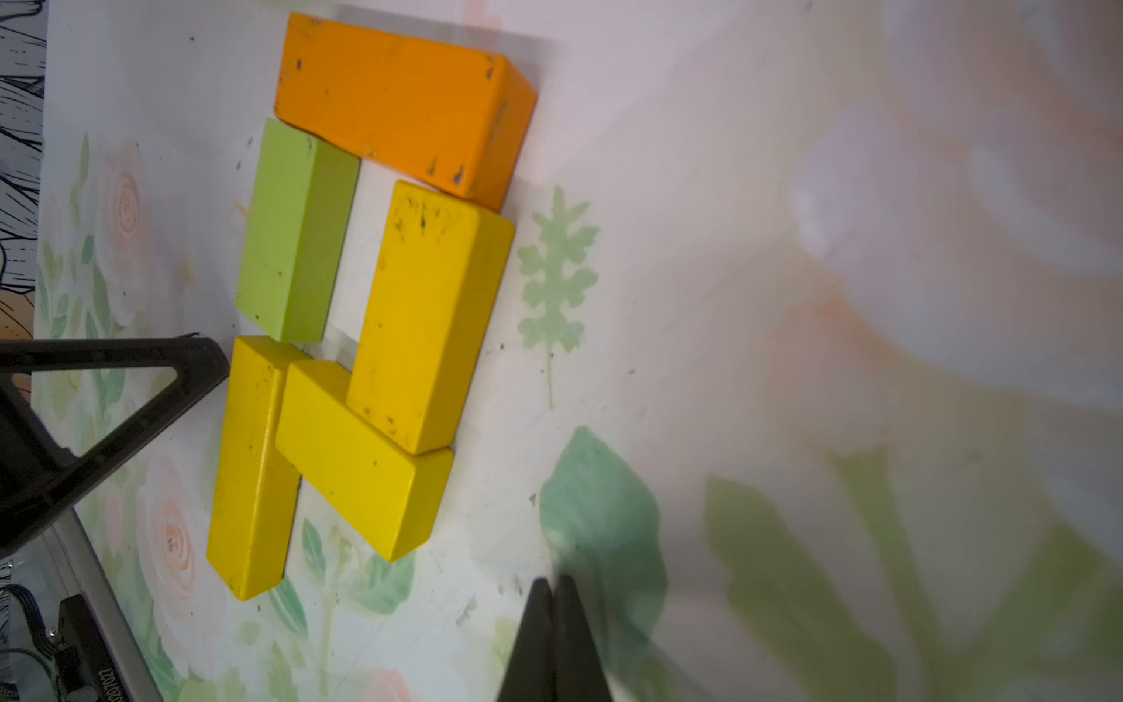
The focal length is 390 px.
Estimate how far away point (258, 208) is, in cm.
12.8
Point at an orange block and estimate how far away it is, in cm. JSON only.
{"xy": [423, 106], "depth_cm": 9.3}
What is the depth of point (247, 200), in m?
0.157
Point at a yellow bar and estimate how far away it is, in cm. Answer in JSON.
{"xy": [259, 478], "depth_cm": 14.0}
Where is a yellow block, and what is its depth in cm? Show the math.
Location: (446, 242)
Edges: (389, 437), (457, 199)
Apparent size = sqrt((457 - 389)^2 + (437 - 199)^2) = 248 px
Actual size ≈ 5.9 cm
Depth = focal length * actual size / apparent size = 390 * 5.9 / 248 = 9.3 cm
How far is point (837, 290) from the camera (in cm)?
6.8
